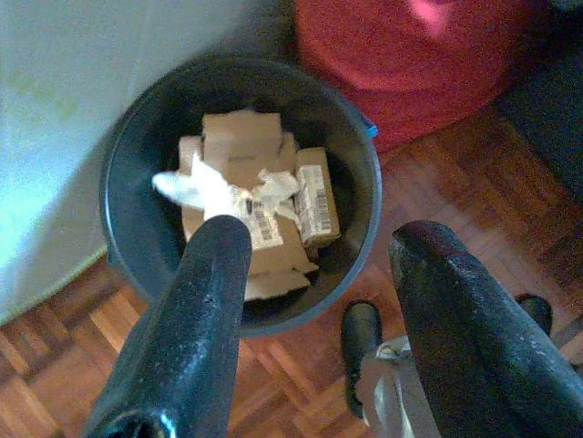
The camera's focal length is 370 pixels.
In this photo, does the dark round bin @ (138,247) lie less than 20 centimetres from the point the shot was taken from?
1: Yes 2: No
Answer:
2
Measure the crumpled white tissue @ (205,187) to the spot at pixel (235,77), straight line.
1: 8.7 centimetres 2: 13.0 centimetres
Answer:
2
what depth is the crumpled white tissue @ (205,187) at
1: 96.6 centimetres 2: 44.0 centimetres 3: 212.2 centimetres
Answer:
2
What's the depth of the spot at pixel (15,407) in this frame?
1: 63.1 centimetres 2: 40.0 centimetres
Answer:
1
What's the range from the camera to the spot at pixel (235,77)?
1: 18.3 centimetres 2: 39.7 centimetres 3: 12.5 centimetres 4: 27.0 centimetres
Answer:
2
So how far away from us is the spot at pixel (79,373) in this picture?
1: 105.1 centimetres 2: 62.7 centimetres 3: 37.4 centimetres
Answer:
2
